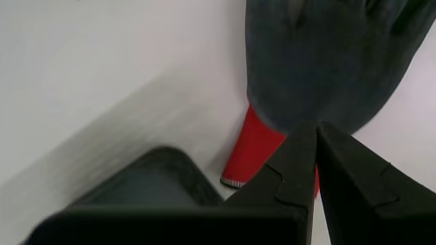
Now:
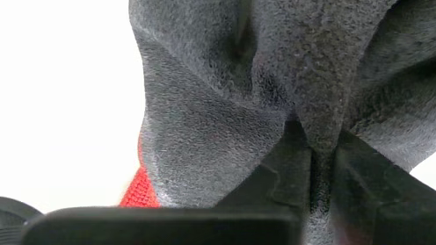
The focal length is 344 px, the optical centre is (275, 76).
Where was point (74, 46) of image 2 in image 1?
[205, 50]
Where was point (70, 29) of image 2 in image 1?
[205, 41]
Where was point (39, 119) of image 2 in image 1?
[183, 91]
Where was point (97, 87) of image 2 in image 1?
[213, 70]
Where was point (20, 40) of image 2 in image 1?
[180, 50]
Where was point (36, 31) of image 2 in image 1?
[189, 44]
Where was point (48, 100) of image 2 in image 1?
[190, 79]
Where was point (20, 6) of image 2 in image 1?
[184, 34]
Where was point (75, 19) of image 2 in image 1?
[208, 37]
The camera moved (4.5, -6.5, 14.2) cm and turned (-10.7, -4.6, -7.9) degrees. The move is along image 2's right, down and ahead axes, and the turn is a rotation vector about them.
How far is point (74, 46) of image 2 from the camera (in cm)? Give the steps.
Match in image 1: (205, 50)
Lens distortion: small
With the camera's turn undone = (205, 50) rotated by (10.7, 4.6, 7.9) degrees = (240, -23)
Disparity in x = 240 − 74 = 166 px
Pixels from centre = 240 − 275 = -35 px
Depth = (focal length × move right − pixels from centre × move ahead) ÷ disparity = (344 × 4.5 − (-35) × 14.2) ÷ 166 = (1548 − (-497)) ÷ 166 = 2045 ÷ 166 = 12.3 cm
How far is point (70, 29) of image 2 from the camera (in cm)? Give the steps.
Match in image 1: (205, 41)
Lens distortion: small
With the camera's turn undone = (205, 41) rotated by (10.7, 4.6, 7.9) degrees = (241, -33)
Disparity in x = 241 − 70 = 171 px
Pixels from centre = 241 − 275 = -34 px
Depth = (focal length × move right − pixels from centre × move ahead) ÷ disparity = (344 × 4.5 − (-34) × 14.2) ÷ 171 = (1548 − (-482.8)) ÷ 171 = 2030.8 ÷ 171 = 11.9 cm
